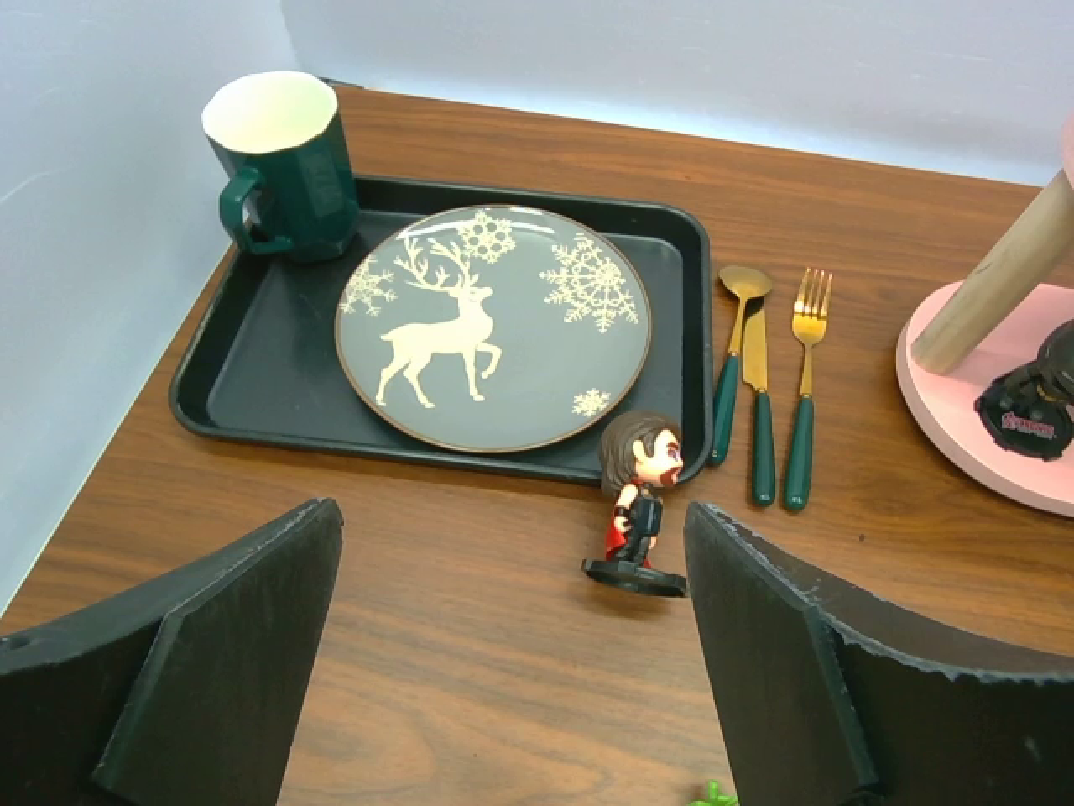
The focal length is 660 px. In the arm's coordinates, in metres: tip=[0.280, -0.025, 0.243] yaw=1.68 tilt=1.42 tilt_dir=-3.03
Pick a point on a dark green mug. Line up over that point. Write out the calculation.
Dark green mug: at (274, 126)
Going straight down, the gripper lands at: (523, 696)
Offset right in the image ≈ -0.161 m
Offset up in the image ≈ 0.310 m
Image right, in the arm's axes = (cos(yaw), sin(yaw)) = (cos(1.68), sin(1.68)) = (-0.109, 0.994)
Image up, in the arm's axes = (-sin(yaw), cos(yaw)) = (-0.994, -0.109)
Move = offset right × image right + offset up × image up = -0.161 × (-0.109, 0.994) + 0.310 × (-0.994, -0.109) = (-0.291, -0.194) m
Target = tip + move = (0.280, -0.025) + (-0.291, -0.194) = (-0.011, -0.219) m
Distance to move = √((-0.291)² + (-0.194)²) = 0.350 m
Lined up before the move (within 0.02 m)? 0.350 ≥ 0.02, so no
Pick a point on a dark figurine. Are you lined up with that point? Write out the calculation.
Dark figurine: at (1024, 403)
Going straight down, the gripper lands at: (523, 696)
Offset right in the image ≈ 0.307 m
Offset up in the image ≈ 0.160 m
Image right, in the arm's axes = (cos(yaw), sin(yaw)) = (cos(1.68), sin(1.68)) = (-0.109, 0.994)
Image up, in the arm's axes = (-sin(yaw), cos(yaw)) = (-0.994, -0.109)
Move = offset right × image right + offset up × image up = 0.307 × (-0.109, 0.994) + 0.160 × (-0.994, -0.109) = (-0.193, 0.288) m
Target = tip + move = (0.280, -0.025) + (-0.193, 0.288) = (0.087, 0.263) m
Distance to move = √((-0.193)² + 0.288²) = 0.347 m
Lined up (within 0.02 m)? 0.347 ≥ 0.02, so no
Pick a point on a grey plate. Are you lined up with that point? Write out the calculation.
Grey plate: at (494, 326)
Going straight down, the gripper lands at: (523, 696)
Offset right in the image ≈ -0.025 m
Offset up in the image ≈ 0.238 m
Image right, in the arm's axes = (cos(yaw), sin(yaw)) = (cos(1.68), sin(1.68)) = (-0.109, 0.994)
Image up, in the arm's axes = (-sin(yaw), cos(yaw)) = (-0.994, -0.109)
Move = offset right × image right + offset up × image up = -0.025 × (-0.109, 0.994) + 0.238 × (-0.994, -0.109) = (-0.234, -0.051) m
Target = tip + move = (0.280, -0.025) + (-0.234, -0.051) = (0.046, -0.076) m
Distance to move = √((-0.234)² + (-0.051)²) = 0.239 m
Lined up (within 0.02 m)? 0.239 ≥ 0.02, so no
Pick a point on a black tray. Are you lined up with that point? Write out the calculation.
Black tray: at (259, 378)
Going straight down, the gripper lands at: (523, 696)
Offset right in the image ≈ -0.183 m
Offset up in the image ≈ 0.197 m
Image right, in the arm's axes = (cos(yaw), sin(yaw)) = (cos(1.68), sin(1.68)) = (-0.109, 0.994)
Image up, in the arm's axes = (-sin(yaw), cos(yaw)) = (-0.994, -0.109)
Move = offset right × image right + offset up × image up = -0.183 × (-0.109, 0.994) + 0.197 × (-0.994, -0.109) = (-0.176, -0.203) m
Target = tip + move = (0.280, -0.025) + (-0.176, -0.203) = (0.104, -0.228) m
Distance to move = √((-0.176)² + (-0.203)²) = 0.269 m
Lined up (within 0.02 m)? 0.269 ≥ 0.02, so no
